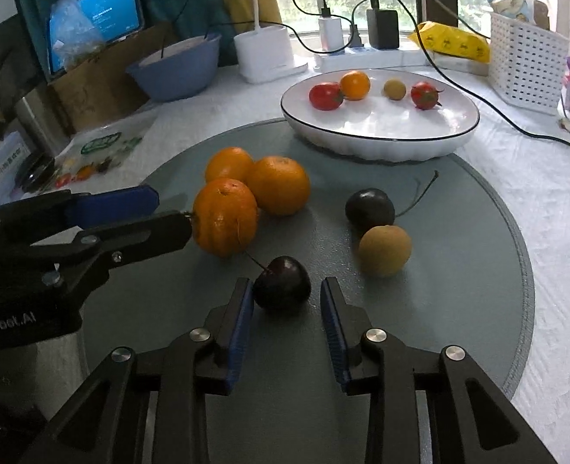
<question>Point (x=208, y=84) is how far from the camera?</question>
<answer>That's 36.7 centimetres.</answer>
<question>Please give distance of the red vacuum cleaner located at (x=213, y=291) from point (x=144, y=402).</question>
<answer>This image doesn't seem to have a red vacuum cleaner in it.</answer>
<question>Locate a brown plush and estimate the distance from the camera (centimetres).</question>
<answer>I'd need a view that shows the brown plush, and this one doesn't.</answer>
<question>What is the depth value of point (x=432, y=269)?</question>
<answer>About 12.5 centimetres.</answer>
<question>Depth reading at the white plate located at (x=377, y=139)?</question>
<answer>About 14.6 centimetres.</answer>
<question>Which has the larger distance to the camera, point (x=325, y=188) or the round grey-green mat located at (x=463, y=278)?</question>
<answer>point (x=325, y=188)</answer>
